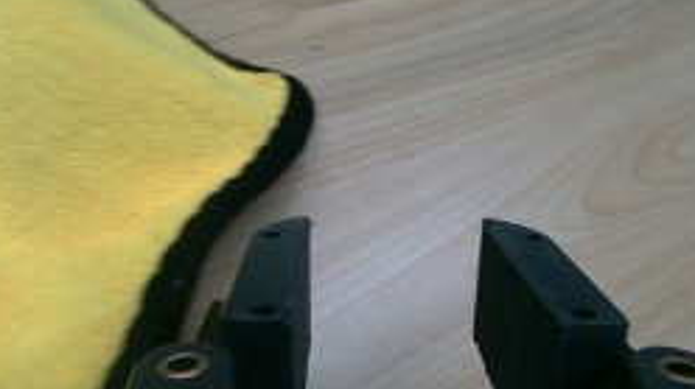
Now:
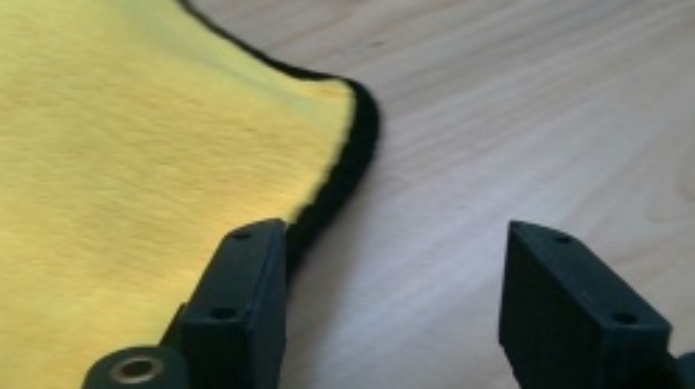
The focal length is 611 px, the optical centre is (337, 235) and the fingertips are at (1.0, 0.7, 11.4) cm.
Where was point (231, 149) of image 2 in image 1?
[164, 120]
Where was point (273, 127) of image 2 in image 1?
[207, 103]
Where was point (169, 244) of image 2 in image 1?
[93, 204]
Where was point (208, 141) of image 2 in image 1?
[142, 109]
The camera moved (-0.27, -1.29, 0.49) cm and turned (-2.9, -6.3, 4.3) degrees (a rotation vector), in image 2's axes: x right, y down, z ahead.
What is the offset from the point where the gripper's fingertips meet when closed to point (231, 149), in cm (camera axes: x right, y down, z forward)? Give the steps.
In image 1: (164, 120)
Lens distortion: small
Without the rotation = (164, 120) rotated by (2.9, 6.3, -4.3) degrees = (224, 102)
Disparity in y = 102 - 149 = -47 px
Pixels from centre = 102 - 235 = -133 px
Depth = (focal length × move down - pixels from centre × move ahead) / disparity = (611 × (-1.29) - (-133) × 0.49) / (-47) = (-788.19 - (-65.17)) / (-47) = -723.02 / (-47) = 15.4 cm
Right of the camera = (x - centre x) × depth / focal length = (231 - 337) × 15.4 / 611 = -2.7 cm
Down from the camera = (y - centre y) × depth / focal length = (149 - 235) × 15.4 / 611 = -2.2 cm
From the fingertips = (right, down, depth) - fingertips = (-2.7, -2.2, 15.4) - (1.0, 0.7, 11.4) = (-3.7, -2.9, 4.0) cm
Would closing now pinch that exact spot? no
